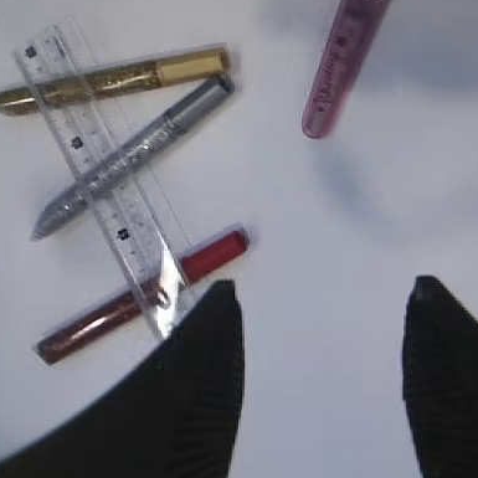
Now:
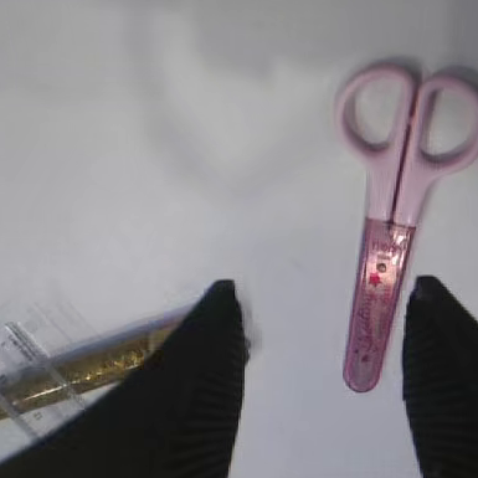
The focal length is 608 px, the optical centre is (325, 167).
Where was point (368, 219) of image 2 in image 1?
out of view
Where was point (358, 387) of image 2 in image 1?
[311, 134]
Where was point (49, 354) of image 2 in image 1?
[80, 68]
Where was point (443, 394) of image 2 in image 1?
on the gripper
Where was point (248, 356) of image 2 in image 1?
[231, 95]
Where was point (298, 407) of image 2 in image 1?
[261, 146]
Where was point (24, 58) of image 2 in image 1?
out of view
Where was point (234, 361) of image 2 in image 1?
on the gripper
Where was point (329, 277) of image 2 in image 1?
[308, 37]
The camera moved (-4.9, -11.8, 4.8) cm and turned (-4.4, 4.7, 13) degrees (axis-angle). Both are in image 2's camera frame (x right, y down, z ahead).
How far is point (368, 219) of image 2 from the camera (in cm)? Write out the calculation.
Same point in image 1: out of view, so can't triangulate
Depth ≈ 22.0 cm
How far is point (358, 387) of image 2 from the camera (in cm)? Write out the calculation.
Same point in image 1: (311, 134)
Lens distortion: small
Without the rotation = (311, 134) rotated by (4.4, -4.7, -13) degrees = (249, 97)
Disparity in y = 97 - 387 = -290 px
Pixels from centre = 97 - 167 = -70 px
Depth = (focal length * move down - pixels from centre * move ahead) / disparity = (608 * (-11.8) - (-70) * 4.8) / (-290) = (-7174.4 - (-336)) / (-290) = -6838.4 / (-290) = 23.6 cm
